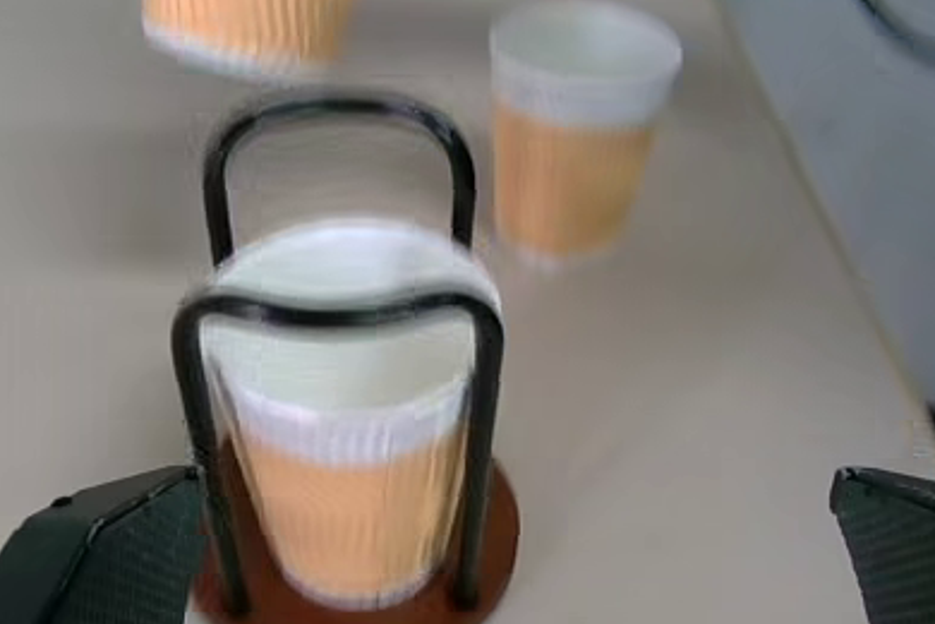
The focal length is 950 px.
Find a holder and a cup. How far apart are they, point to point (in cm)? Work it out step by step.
Holder: at (248, 598), depth ≈ 25.6 cm
Cup: at (576, 193), depth ≈ 36.3 cm
Offset across the image ≈ 17.4 cm
Depth offset = 36.3 − 25.6 = 10.7 cm
Distance = √(offset across the image² + depth offset²) = √(17.4² + 10.7²) = 20.4 cm
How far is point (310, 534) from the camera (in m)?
0.239
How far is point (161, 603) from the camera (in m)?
0.090
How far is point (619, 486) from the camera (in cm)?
30.8
